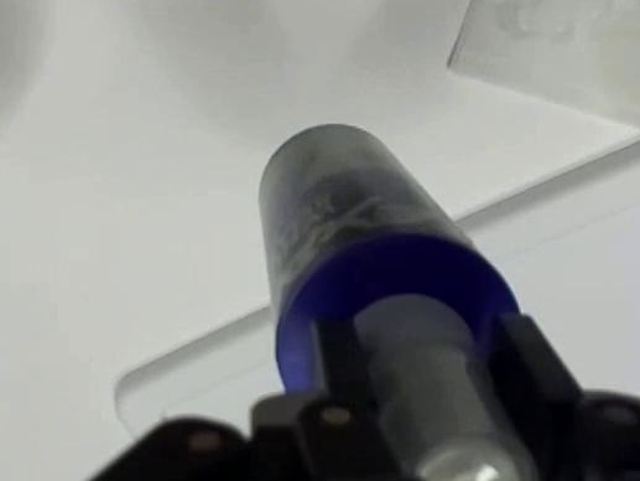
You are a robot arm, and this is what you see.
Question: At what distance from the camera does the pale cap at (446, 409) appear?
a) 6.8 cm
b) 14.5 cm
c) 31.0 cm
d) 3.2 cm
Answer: b

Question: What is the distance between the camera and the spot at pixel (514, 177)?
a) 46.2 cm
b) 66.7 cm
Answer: a

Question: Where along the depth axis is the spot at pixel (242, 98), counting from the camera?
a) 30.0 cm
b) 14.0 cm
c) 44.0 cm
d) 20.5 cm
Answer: c

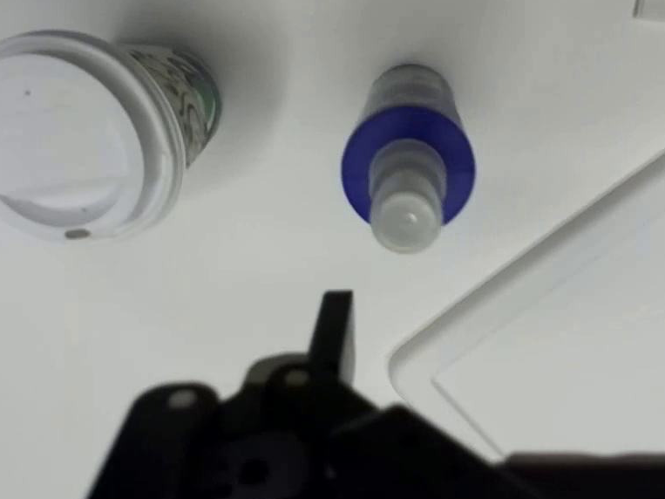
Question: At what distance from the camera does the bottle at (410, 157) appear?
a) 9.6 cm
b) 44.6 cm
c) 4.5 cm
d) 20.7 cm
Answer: d

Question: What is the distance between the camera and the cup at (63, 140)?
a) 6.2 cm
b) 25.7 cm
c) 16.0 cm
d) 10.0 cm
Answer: b

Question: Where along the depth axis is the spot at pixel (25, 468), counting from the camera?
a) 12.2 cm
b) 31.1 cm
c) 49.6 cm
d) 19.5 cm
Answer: c

